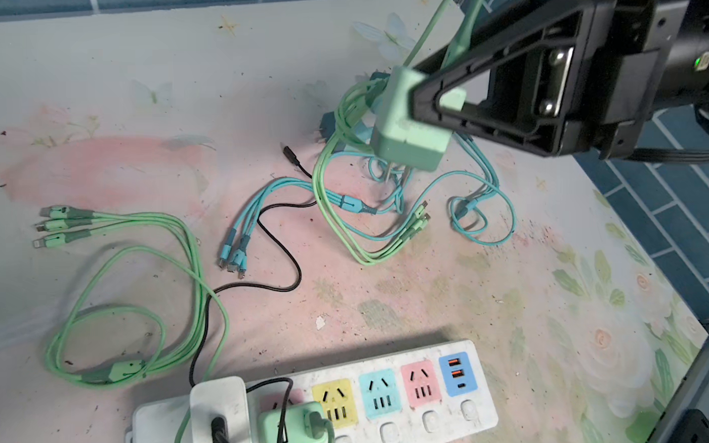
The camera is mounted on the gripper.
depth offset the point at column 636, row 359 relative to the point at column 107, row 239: 17.3 centimeters
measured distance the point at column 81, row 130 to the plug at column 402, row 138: 31.6 centimeters
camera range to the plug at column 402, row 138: 20.1 centimeters
